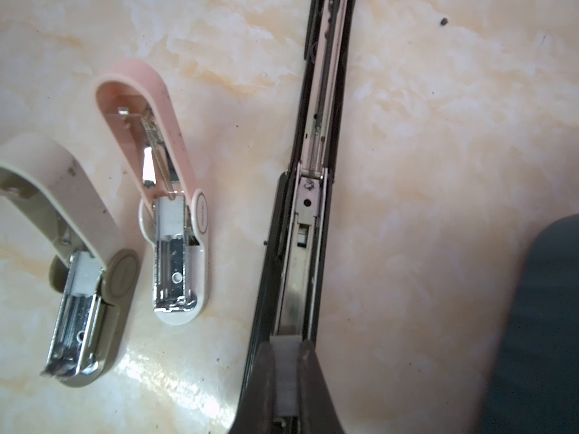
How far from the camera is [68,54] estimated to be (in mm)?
153

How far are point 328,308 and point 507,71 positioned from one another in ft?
0.651

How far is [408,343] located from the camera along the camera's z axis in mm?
138

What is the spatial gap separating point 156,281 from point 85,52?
0.490 ft

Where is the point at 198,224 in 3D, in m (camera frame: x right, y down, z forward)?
(-0.046, 0.004, 0.121)

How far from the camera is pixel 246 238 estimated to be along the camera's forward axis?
14.2 cm

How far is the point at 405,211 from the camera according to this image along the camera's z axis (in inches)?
5.96

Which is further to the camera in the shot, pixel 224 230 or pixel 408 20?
pixel 408 20

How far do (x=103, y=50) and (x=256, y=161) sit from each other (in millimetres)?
123

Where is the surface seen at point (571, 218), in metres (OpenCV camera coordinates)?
(0.160, 0.000, 0.142)

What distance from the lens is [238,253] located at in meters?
0.140

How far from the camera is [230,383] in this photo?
0.421 feet

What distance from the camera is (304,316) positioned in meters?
0.108

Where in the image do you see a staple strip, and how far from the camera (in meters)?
(284, 378), 0.079 meters

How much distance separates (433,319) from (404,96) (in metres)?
0.133

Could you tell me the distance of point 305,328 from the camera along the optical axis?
107 mm

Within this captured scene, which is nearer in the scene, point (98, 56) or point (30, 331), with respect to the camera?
point (30, 331)

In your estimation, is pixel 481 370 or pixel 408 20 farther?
pixel 408 20
